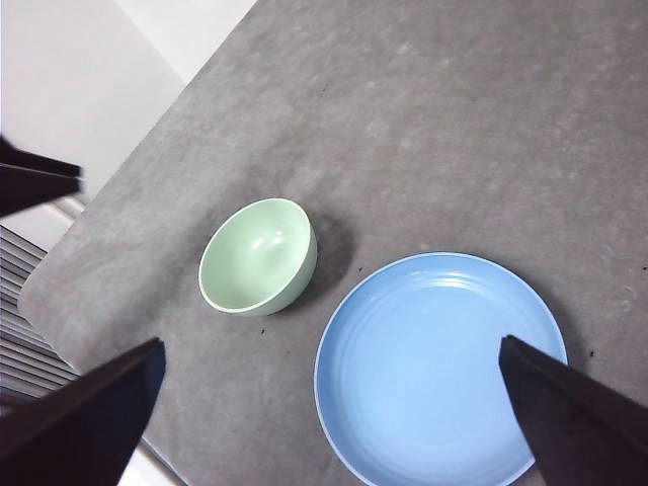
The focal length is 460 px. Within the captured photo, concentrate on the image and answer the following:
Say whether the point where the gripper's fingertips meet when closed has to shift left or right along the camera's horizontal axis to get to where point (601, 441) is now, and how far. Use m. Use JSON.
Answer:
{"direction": "right", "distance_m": 0.048}

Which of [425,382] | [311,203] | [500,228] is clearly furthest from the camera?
[311,203]

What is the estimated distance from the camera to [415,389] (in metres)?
0.37

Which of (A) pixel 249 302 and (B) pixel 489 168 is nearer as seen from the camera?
(B) pixel 489 168

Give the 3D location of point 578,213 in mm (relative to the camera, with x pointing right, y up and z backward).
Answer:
(213, 25, -397)

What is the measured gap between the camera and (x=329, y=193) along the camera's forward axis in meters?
0.54

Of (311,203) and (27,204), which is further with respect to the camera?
(311,203)

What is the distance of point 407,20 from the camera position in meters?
0.66

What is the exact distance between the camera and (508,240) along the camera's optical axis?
412 mm

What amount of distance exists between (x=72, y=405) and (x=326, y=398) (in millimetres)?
318

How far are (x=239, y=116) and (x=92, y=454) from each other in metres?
0.68

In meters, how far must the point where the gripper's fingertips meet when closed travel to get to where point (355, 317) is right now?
0.30

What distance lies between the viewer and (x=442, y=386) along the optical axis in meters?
0.36

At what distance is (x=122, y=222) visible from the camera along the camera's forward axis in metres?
0.70

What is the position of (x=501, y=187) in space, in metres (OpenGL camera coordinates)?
(0.164, 0.052, -0.443)

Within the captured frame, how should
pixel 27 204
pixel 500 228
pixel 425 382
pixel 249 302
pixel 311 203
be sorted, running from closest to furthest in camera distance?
pixel 27 204 → pixel 425 382 → pixel 500 228 → pixel 249 302 → pixel 311 203

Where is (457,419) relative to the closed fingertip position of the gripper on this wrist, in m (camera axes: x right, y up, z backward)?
(0.094, -0.106, -0.225)

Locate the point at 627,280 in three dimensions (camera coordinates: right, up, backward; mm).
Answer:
(226, -30, -352)

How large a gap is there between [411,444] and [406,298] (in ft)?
0.40

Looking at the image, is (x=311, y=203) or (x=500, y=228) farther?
(x=311, y=203)

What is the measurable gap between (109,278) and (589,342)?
0.58m

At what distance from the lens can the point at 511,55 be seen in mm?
532

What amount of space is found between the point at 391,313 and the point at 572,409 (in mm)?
327

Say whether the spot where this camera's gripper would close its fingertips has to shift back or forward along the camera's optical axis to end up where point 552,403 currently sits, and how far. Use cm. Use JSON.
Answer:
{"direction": "back", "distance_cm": 2.6}

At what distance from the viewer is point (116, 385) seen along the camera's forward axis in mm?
99

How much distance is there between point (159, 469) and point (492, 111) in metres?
0.50

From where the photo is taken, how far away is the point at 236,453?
41.5 centimetres
